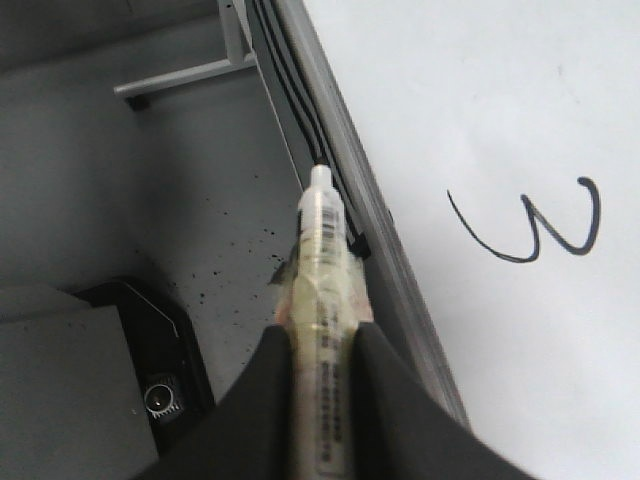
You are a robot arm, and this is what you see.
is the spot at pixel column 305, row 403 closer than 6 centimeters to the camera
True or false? false
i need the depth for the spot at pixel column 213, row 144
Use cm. about 118.8 centimeters
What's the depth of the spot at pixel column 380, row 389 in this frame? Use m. about 0.084 meters
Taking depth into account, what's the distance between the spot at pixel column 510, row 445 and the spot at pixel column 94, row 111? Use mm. about 1212 millimeters
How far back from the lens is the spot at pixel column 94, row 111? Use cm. about 119.4 centimeters
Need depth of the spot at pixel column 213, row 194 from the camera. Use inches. about 45.6 inches
